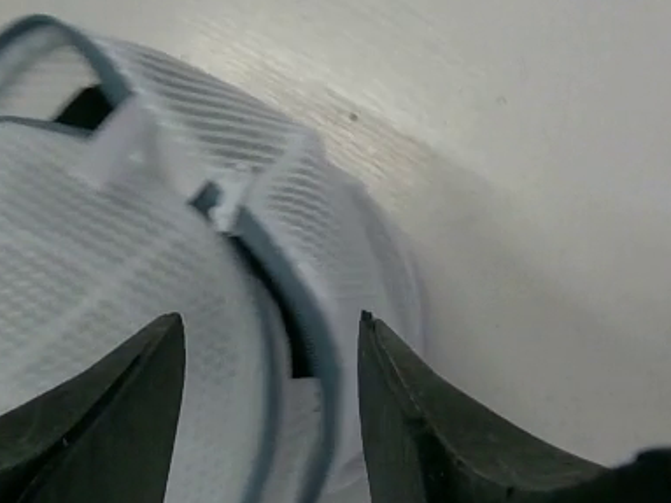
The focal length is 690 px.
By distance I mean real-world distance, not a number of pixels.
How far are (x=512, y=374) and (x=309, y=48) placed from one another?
0.564 ft

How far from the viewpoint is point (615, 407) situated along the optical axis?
0.288m

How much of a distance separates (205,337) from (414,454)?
11.8cm

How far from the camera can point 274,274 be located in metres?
0.188

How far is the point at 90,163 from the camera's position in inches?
7.55

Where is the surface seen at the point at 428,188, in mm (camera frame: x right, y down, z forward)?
(40, -28, 306)

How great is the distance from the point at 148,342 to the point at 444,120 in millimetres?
215

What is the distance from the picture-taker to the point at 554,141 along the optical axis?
0.299m

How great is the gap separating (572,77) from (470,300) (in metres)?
0.105

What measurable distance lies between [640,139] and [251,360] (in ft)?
0.649

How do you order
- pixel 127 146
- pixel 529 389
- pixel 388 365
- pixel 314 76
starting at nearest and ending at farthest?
pixel 388 365
pixel 127 146
pixel 529 389
pixel 314 76

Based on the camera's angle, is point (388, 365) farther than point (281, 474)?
No

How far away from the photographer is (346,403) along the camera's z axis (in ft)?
0.657

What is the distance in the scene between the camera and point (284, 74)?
32.1 cm

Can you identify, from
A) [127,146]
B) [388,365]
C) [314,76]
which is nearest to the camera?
[388,365]

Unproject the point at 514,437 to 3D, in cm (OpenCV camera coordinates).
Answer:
(2.2, 2.3, 8.5)

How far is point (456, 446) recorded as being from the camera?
0.081 metres

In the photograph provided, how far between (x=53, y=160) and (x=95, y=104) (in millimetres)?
25

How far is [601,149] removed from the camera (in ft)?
0.970

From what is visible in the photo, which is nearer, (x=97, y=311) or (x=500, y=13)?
(x=97, y=311)

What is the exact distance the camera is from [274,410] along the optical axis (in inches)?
7.58

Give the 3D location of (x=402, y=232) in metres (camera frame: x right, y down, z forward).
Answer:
(0.029, -0.009, 0.307)

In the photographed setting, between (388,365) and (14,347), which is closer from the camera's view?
(388,365)
